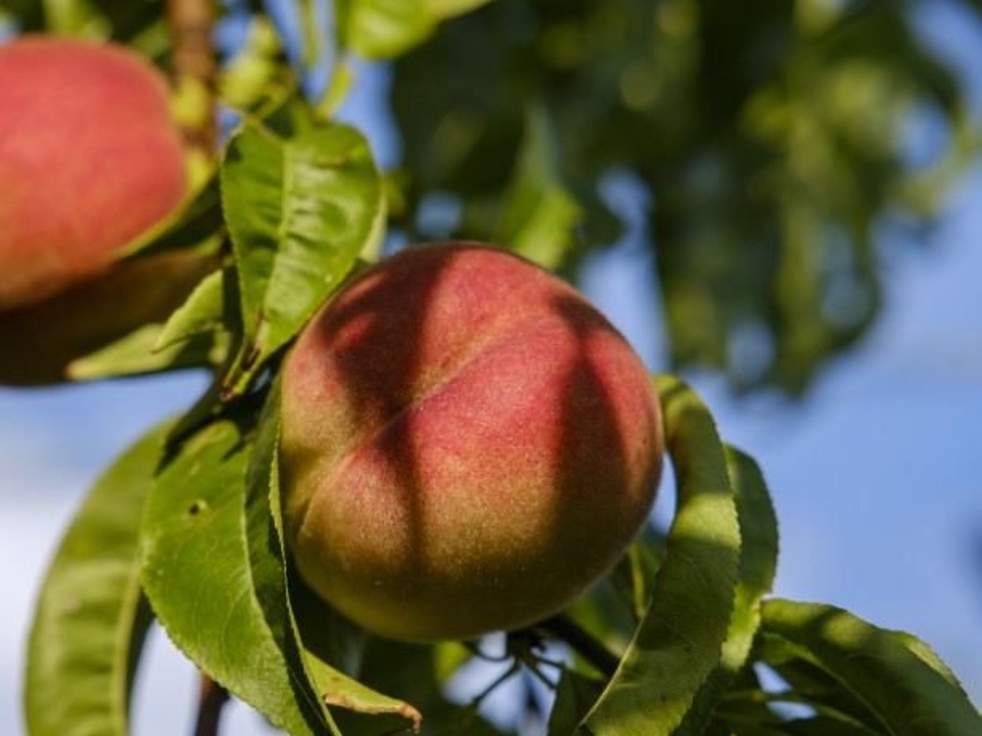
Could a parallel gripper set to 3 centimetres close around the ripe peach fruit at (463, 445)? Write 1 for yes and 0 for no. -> 0
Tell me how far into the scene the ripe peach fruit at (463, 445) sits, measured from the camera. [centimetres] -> 41.3 centimetres
